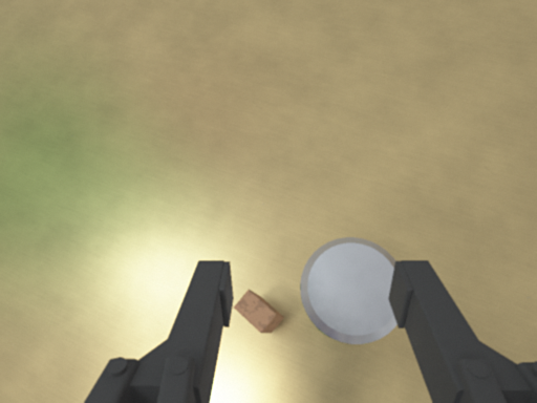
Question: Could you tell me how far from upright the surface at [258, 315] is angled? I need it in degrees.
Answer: 90°.

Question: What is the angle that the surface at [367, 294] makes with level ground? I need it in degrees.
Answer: 0°.

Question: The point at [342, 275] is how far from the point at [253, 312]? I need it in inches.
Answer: 4 inches.

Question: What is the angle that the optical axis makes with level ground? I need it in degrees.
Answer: 69°.

